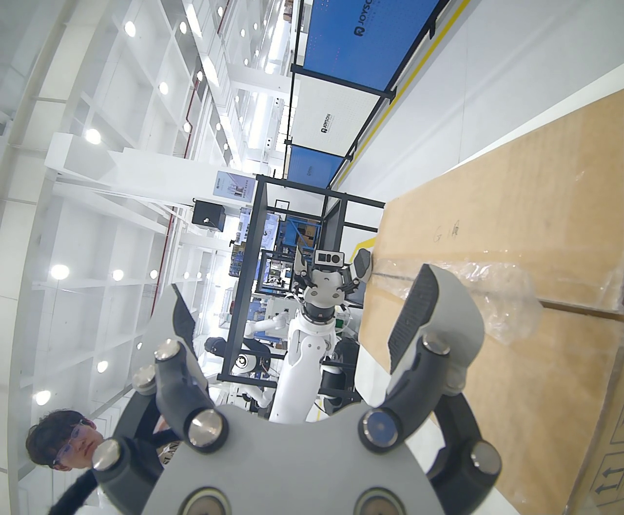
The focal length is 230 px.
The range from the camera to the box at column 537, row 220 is 14.3 centimeters.
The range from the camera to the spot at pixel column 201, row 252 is 523.8 centimeters.
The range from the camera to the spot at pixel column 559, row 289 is 12.5 centimeters.
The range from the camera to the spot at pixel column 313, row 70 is 233.2 centimeters.
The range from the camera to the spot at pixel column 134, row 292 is 412.3 centimeters.
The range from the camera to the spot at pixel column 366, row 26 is 185.0 centimeters.
